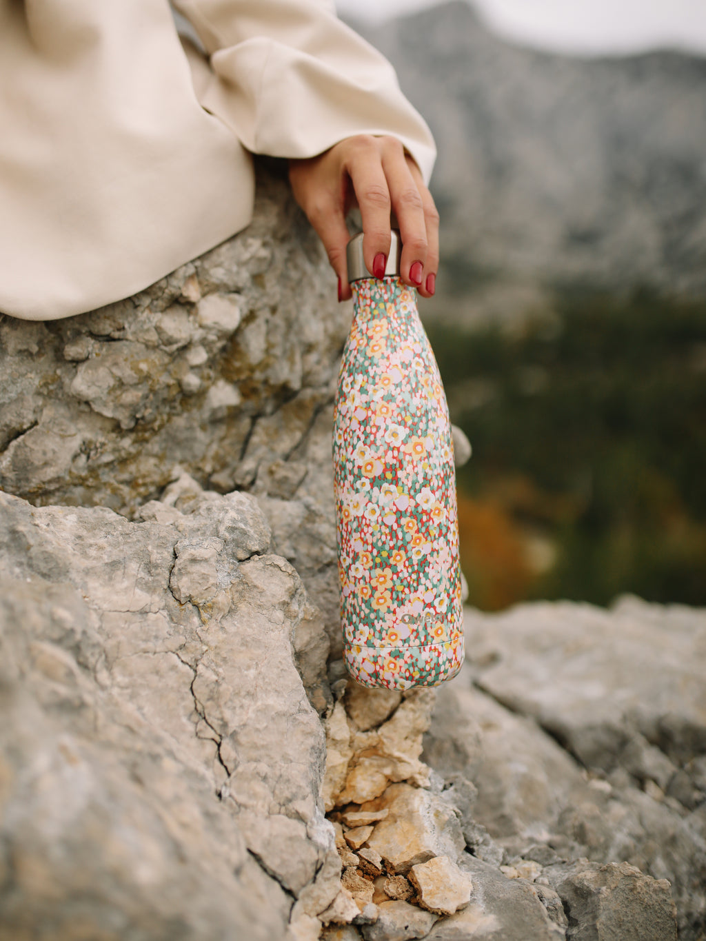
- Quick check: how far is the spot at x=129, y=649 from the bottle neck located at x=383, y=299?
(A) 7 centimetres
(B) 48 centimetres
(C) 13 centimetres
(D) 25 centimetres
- D
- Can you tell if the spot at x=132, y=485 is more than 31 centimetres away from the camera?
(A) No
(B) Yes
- B
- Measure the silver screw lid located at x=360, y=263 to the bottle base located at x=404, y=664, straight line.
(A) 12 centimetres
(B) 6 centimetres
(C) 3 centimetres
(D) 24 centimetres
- D
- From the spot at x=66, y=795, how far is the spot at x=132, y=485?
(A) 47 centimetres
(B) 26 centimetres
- B
